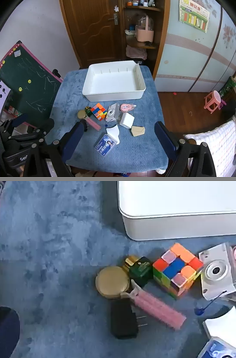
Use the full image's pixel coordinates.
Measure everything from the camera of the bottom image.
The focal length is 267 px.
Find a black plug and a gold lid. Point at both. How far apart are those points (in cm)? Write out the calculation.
Black plug: pixel (124, 320), depth ~ 37.0 cm
Gold lid: pixel (112, 282), depth ~ 40.8 cm
Difference in the image plane ~ 5.2 cm
Depth difference = 40.8 - 37.0 = 3.8 cm
Straight-line distance = sqrt(difference in the image plane**2 + depth difference**2) = sqrt(5.2**2 + 3.8**2) = 6.4 cm
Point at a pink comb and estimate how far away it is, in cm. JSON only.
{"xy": [158, 310], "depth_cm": 37.6}
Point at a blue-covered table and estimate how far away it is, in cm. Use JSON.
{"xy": [58, 273], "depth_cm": 43.4}
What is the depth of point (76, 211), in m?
0.501
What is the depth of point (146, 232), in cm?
43.2
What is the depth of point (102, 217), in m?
0.492
